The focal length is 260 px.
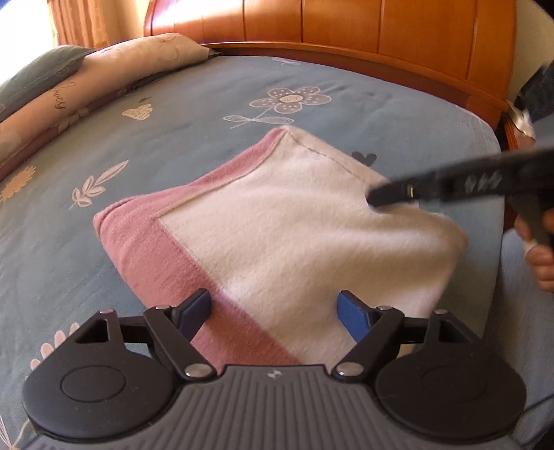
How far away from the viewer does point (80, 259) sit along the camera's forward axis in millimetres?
244

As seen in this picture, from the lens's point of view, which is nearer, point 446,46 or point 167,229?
point 167,229

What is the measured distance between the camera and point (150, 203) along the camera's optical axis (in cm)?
21.7

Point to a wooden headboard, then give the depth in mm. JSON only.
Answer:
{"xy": [381, 37], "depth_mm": 512}

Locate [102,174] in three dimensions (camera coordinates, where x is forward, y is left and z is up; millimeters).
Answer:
(353, 286, 99)

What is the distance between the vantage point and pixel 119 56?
0.598 metres

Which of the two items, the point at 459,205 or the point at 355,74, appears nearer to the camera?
the point at 459,205

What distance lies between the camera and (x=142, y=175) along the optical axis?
0.337 m

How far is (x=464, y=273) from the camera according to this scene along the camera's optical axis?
213 millimetres

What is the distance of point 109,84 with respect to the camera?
604 millimetres

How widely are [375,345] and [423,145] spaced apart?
390mm

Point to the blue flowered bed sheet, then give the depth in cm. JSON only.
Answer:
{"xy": [194, 138], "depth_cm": 39.1}

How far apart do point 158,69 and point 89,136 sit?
41.0cm

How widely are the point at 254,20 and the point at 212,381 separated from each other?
3.401ft

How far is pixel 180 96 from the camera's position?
0.550 meters

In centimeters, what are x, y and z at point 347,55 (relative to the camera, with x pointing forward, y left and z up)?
(59.4, -21.0, 51.4)

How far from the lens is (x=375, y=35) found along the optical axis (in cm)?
51.6

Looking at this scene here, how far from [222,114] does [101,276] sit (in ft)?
1.180

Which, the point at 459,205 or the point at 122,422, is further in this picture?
the point at 459,205
